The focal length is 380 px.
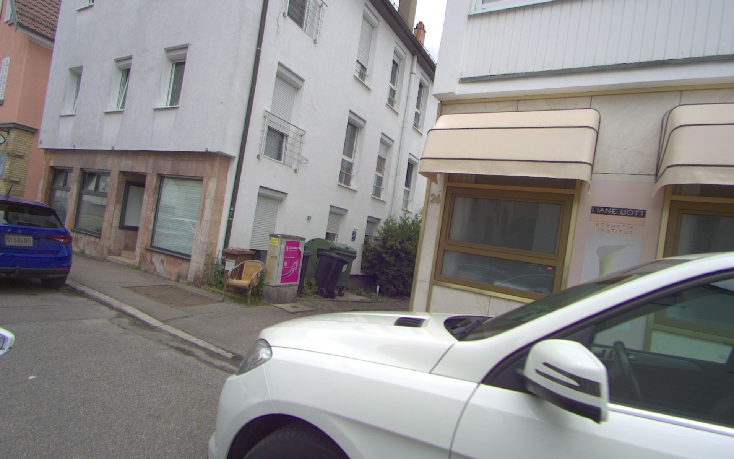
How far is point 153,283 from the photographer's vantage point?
7.89 meters

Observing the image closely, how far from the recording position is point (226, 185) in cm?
820

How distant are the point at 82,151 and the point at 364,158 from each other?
8423mm

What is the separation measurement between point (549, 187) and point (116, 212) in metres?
10.4

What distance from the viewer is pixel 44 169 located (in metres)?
12.3

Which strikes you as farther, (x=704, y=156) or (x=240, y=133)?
(x=240, y=133)

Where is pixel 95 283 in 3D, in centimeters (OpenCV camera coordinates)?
(-516, 79, 713)

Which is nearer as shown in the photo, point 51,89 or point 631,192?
point 631,192

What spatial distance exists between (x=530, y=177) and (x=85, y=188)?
1244cm

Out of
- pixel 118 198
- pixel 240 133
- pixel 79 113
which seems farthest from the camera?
pixel 79 113

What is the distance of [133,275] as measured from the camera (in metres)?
8.49

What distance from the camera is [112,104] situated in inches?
415

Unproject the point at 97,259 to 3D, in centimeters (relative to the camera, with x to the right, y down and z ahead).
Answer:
(-727, 51, 1010)

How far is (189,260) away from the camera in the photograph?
8.21 meters

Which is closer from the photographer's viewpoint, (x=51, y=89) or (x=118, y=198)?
(x=118, y=198)

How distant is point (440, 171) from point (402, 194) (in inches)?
429

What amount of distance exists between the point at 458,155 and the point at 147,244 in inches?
317

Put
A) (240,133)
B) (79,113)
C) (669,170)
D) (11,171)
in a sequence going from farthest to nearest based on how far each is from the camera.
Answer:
(11,171) → (79,113) → (240,133) → (669,170)

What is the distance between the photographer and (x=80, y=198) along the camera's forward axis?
11.1 metres

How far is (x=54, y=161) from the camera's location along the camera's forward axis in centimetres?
1204

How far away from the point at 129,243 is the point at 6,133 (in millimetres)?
9242

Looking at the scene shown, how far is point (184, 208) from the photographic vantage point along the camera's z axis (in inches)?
343

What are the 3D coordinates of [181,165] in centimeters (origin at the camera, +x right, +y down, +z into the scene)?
(-432, -165, 869)
